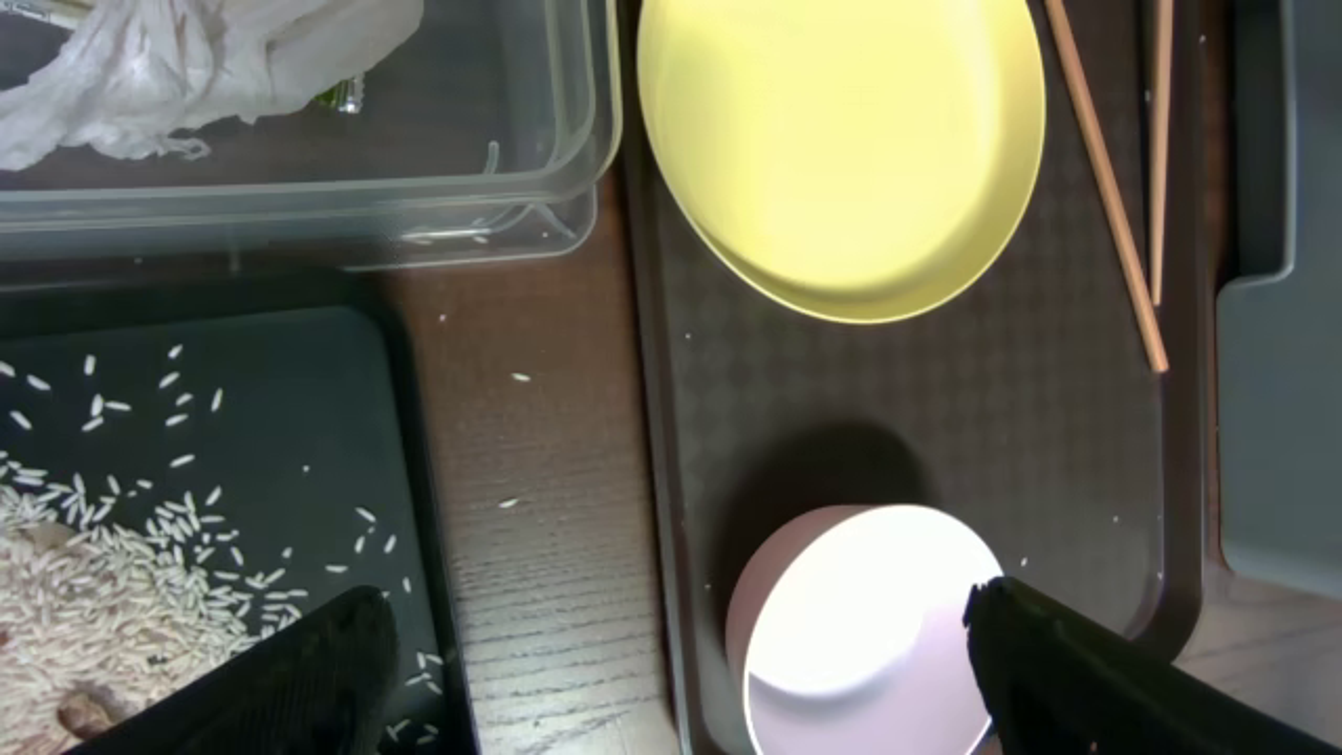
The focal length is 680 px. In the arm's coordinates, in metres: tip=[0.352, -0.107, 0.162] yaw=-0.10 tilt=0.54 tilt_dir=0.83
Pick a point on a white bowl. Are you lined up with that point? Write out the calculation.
White bowl: pixel (850, 596)
Where the gripper would land: (520, 453)
Gap right in the picture ~ 0.134 m
Gap up in the picture ~ -0.062 m
Picture right, in the arm's axes = (cos(yaw), sin(yaw)) = (cos(-0.10), sin(-0.10)) = (0.995, -0.100)
Picture up, in the arm's axes = (-sin(yaw), cos(yaw)) = (0.100, 0.995)
Move = gap right * picture right + gap up * picture up = 0.134 * (0.995, -0.100) + (-0.062) * (0.100, 0.995) = (0.127, -0.075) m
Target = tip + move = (0.352, -0.107) + (0.127, -0.075) = (0.479, -0.182) m
Length of the move = sqrt(0.127**2 + (-0.075)**2) = 0.147 m
Lined up (within 0.02 m)? 0.147 >= 0.02, so no
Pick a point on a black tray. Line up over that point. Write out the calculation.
Black tray: pixel (986, 410)
Where the gripper would land: (520, 453)
Gap right in the picture ~ 0.217 m
Gap up in the picture ~ 0.014 m
Picture right, in the arm's axes = (cos(yaw), sin(yaw)) = (cos(-0.10), sin(-0.10)) = (0.995, -0.100)
Picture up, in the arm's axes = (-sin(yaw), cos(yaw)) = (0.100, 0.995)
Move = gap right * picture right + gap up * picture up = 0.217 * (0.995, -0.100) + 0.014 * (0.100, 0.995) = (0.217, -0.008) m
Target = tip + move = (0.352, -0.107) + (0.217, -0.008) = (0.569, -0.115) m
Length of the move = sqrt(0.217**2 + (-0.008)**2) = 0.217 m
Lined up before moving (within 0.02 m)? 0.217 >= 0.02, so no
